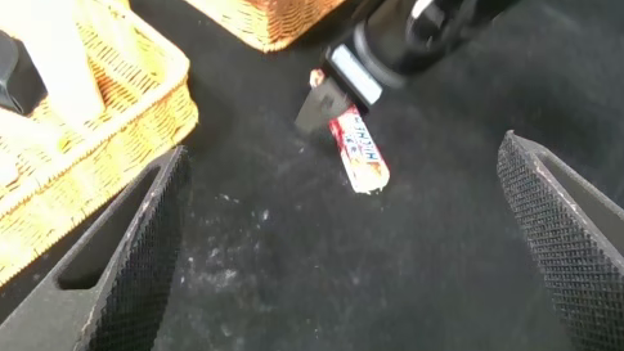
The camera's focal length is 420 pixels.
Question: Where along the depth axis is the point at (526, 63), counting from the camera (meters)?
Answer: approximately 0.442 meters

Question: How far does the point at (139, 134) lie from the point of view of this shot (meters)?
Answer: approximately 0.322 meters

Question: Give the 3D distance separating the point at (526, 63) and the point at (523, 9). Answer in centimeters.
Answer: approximately 9.2 centimeters

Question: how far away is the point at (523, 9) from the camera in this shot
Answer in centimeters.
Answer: approximately 48.8 centimeters

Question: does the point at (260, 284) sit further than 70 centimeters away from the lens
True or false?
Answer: false

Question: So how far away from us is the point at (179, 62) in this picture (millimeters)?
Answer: approximately 324 millimeters

